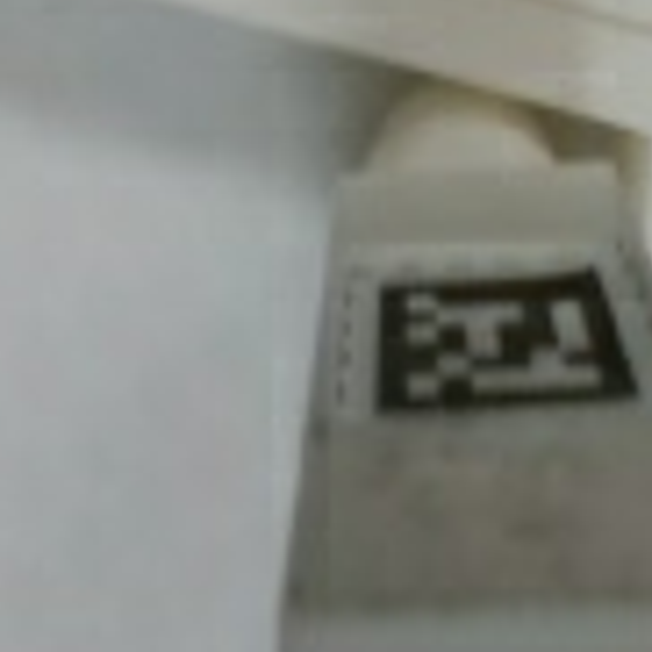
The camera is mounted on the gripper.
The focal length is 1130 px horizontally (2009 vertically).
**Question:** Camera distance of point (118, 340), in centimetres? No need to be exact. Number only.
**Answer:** 16

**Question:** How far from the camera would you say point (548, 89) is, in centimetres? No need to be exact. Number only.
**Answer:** 13

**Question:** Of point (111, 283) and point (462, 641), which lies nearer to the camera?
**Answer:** point (462, 641)

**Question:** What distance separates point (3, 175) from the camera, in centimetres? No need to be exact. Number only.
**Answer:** 16

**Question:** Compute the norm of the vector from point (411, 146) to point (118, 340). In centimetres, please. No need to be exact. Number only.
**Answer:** 5

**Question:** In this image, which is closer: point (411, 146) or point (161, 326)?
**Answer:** point (411, 146)

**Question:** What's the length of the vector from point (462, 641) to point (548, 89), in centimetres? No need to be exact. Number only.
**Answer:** 7

